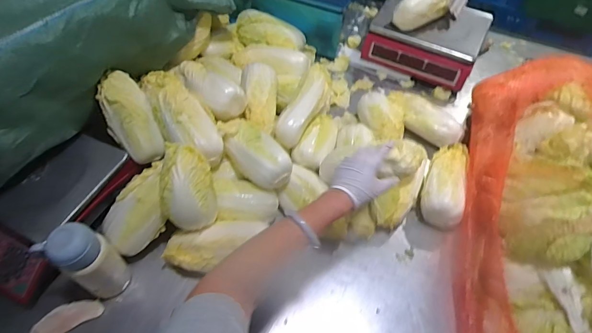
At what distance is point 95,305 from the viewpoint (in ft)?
2.259

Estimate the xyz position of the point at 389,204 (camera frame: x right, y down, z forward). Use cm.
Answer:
(18.8, 7.7, 74.8)

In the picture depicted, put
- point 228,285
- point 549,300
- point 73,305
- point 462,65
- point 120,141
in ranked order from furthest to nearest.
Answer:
point 462,65 → point 120,141 → point 73,305 → point 549,300 → point 228,285

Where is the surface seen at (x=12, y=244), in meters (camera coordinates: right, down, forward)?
(-0.518, 0.142, 0.677)

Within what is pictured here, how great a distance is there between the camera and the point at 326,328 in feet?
2.238

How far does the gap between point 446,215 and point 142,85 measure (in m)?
0.714

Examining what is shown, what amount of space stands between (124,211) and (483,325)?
674 millimetres

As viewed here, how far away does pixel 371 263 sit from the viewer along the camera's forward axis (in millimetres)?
744

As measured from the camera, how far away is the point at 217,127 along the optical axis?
0.744 meters

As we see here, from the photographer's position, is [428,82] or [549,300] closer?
[549,300]

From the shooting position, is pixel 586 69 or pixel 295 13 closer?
pixel 586 69

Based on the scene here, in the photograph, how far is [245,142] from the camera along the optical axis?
72.7cm

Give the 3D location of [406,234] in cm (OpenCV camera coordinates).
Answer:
(23.2, 14.3, 78.1)

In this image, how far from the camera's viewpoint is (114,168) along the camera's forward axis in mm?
732

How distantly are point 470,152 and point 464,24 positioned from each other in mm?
433

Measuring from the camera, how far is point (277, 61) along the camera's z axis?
37.81 inches

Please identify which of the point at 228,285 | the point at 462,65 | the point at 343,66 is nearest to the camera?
the point at 228,285

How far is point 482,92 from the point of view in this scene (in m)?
0.844

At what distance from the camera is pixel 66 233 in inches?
22.30

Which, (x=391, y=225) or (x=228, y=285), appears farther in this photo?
(x=391, y=225)

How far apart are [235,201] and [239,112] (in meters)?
0.198

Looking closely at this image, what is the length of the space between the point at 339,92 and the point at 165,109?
47.7cm

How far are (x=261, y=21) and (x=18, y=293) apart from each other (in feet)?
2.666
